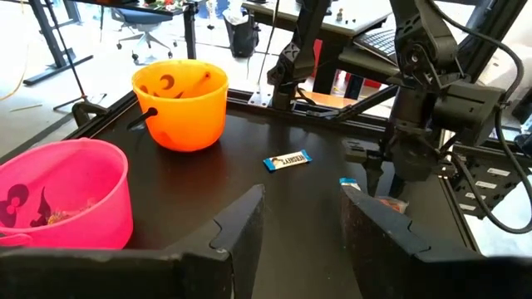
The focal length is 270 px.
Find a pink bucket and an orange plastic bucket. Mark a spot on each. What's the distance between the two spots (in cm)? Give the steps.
Pink bucket: at (63, 178), depth: about 37.4 cm
Orange plastic bucket: at (179, 86), depth: about 58.2 cm
Gap in the image plane: about 20.4 cm
Depth gap = 58.2 - 37.4 = 20.8 cm
Straight-line distance = sqrt(gap in the image plane^2 + depth gap^2) = sqrt(20.4^2 + 20.8^2) = 29.1 cm
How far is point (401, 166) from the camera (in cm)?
39.6
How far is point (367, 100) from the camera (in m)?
0.610
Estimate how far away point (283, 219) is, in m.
0.436
